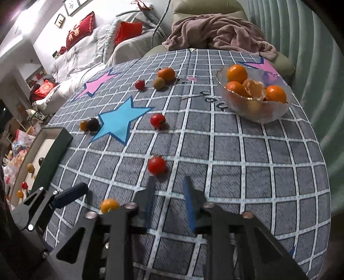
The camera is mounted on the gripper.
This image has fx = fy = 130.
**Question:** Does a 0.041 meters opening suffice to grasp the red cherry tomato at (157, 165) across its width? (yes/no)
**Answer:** Yes.

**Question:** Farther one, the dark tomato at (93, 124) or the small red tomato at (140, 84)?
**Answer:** The small red tomato.

